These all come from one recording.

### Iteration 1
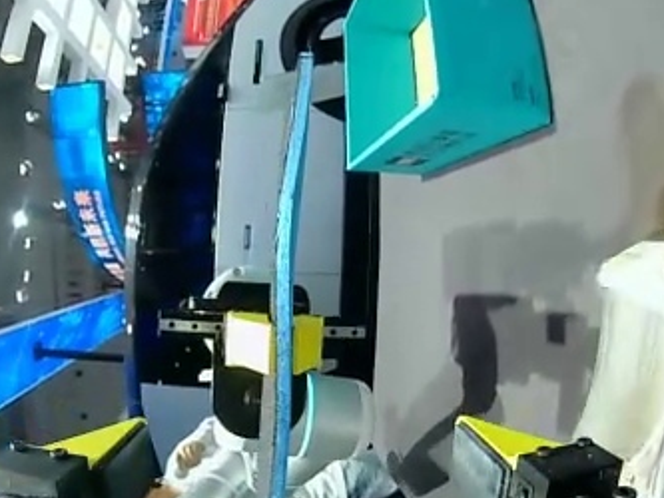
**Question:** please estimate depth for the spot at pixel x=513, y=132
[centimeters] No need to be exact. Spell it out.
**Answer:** forty-four centimetres

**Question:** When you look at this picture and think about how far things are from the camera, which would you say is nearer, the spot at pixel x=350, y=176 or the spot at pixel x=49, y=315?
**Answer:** the spot at pixel x=350, y=176

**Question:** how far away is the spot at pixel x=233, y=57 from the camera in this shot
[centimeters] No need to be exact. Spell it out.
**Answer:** two hundred fifty-five centimetres


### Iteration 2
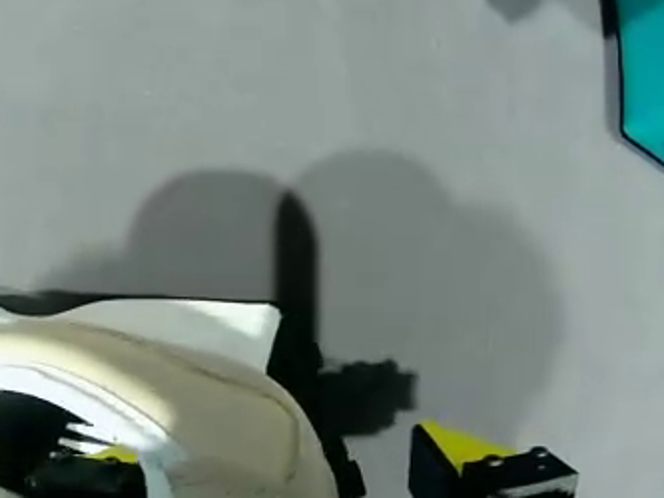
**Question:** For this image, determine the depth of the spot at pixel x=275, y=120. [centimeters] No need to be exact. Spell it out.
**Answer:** sixteen centimetres

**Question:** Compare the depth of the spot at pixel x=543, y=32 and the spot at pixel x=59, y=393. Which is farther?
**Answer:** the spot at pixel x=543, y=32

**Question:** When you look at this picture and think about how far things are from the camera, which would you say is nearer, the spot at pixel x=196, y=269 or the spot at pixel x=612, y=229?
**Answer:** the spot at pixel x=196, y=269

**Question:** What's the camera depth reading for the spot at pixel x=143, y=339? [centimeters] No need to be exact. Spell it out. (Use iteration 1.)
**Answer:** two hundred fifty-one centimetres

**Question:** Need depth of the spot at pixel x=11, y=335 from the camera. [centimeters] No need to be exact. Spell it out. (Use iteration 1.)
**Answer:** four hundred eighty-seven centimetres

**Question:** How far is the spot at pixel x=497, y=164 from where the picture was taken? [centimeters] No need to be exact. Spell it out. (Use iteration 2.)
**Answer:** seventeen centimetres

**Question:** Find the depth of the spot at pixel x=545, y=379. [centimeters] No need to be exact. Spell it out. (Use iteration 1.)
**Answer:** thirty-nine centimetres

